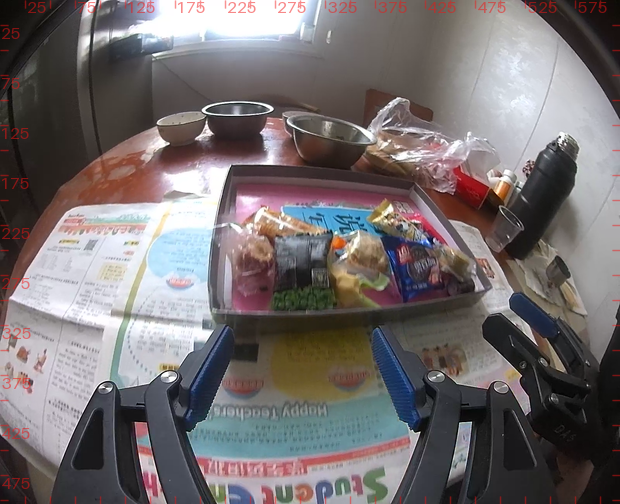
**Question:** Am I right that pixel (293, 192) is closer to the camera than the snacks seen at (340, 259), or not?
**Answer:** No.

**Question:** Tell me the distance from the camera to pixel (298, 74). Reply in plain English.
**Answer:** In this image, the depth of pixel (298, 74) is roughly 97.6 cm.

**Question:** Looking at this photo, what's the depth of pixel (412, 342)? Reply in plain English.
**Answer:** The depth of pixel (412, 342) is 20.6 cm.

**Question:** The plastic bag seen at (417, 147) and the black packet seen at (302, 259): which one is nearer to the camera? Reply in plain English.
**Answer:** Of the two, the plastic bag seen at (417, 147) and the black packet seen at (302, 259), the one nearest the camera is the black packet.

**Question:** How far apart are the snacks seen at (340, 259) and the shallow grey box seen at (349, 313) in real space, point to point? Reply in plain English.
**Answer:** Measured point to point, the snacks seen at (340, 259) and the shallow grey box seen at (349, 313) are 5.9 cm apart.

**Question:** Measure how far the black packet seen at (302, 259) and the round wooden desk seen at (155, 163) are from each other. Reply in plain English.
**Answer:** The 3D distance between the black packet seen at (302, 259) and the round wooden desk seen at (155, 163) comes to 37.1 cm.

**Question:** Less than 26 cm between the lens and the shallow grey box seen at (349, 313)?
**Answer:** Yes.

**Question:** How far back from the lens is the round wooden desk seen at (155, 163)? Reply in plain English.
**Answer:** The photo places the round wooden desk seen at (155, 163) at a depth of 35.4 cm.

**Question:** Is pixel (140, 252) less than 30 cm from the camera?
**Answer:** Yes.

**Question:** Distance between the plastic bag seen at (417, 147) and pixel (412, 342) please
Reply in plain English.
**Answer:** The distance from the plastic bag seen at (417, 147) to pixel (412, 342) is 35.1 cm.

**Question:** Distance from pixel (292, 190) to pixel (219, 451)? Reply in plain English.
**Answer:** distance from pixel (219, 451) to pixel (292, 190) is roughly 30.8 cm

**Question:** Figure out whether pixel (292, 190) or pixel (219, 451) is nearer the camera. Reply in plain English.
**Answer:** Out of pixel (219, 451) and pixel (292, 190), closest to the camera is pixel (219, 451).

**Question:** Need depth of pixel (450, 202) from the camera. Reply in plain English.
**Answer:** Looking through the camera, pixel (450, 202) is about 43.6 cm away.

